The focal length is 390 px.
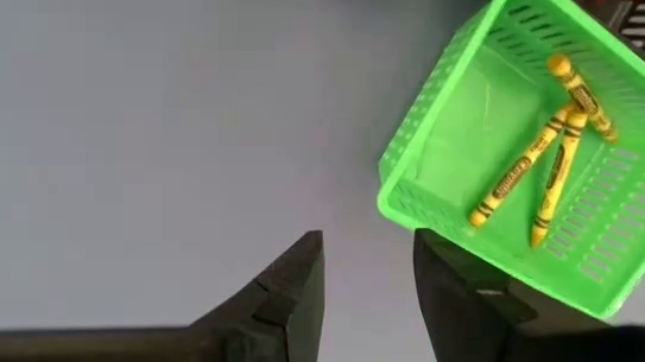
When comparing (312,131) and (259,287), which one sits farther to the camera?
(312,131)

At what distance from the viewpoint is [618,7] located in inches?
8.30

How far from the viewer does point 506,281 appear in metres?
0.073

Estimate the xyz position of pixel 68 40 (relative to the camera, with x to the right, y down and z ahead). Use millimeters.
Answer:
(-118, -65, 183)

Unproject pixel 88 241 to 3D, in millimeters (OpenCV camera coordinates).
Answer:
(-124, 32, 208)

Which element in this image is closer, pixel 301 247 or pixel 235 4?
pixel 301 247

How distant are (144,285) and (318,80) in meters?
0.148

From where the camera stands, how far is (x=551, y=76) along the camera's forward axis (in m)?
0.204

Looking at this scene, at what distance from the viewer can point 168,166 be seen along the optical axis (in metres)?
0.204

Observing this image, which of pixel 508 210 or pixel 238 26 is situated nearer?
pixel 238 26

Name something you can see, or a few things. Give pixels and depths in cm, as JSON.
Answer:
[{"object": "green tray", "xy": [523, 153], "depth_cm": 21.6}]

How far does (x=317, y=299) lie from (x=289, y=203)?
131 mm

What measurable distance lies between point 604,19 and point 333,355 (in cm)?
25.4

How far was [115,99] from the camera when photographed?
0.631 ft

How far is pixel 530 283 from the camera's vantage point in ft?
0.619

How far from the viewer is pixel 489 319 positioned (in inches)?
2.51

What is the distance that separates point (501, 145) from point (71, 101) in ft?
0.752

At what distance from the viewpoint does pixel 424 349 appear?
256mm
